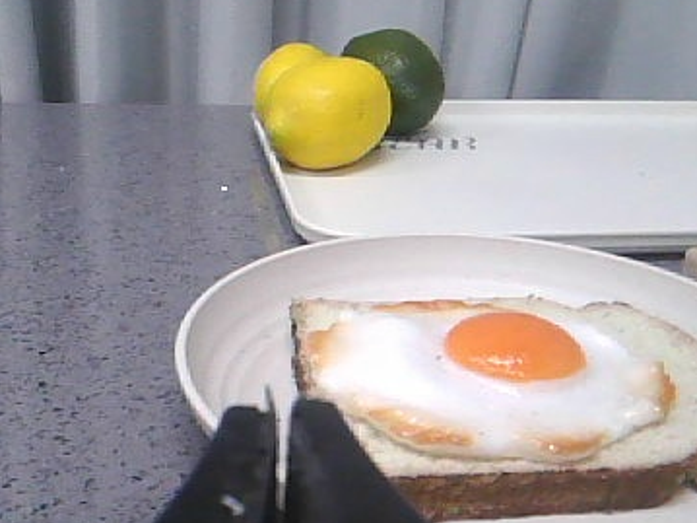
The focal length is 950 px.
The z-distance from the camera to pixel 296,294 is 36 cm.
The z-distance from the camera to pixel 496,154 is 60 cm.
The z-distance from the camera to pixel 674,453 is 27 cm.
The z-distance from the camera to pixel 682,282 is 36 cm.
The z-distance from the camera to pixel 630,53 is 78 cm.
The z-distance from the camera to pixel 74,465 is 27 cm.
